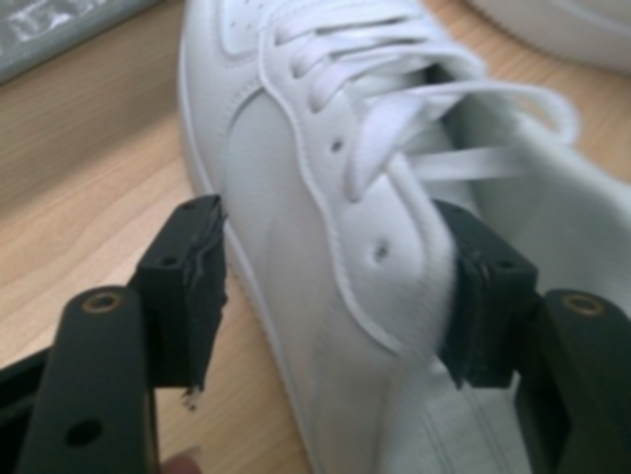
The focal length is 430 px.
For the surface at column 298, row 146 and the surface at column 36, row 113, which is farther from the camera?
The surface at column 36, row 113.
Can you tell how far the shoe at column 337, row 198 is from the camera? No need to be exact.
96 millimeters.
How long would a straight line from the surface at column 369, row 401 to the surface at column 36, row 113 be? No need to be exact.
180 millimeters.
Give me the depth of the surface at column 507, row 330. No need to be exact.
81 millimeters.
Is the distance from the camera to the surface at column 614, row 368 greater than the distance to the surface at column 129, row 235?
Nope.
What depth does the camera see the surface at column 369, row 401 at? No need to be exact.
87 millimeters.
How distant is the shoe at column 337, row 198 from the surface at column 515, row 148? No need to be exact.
47 millimeters.
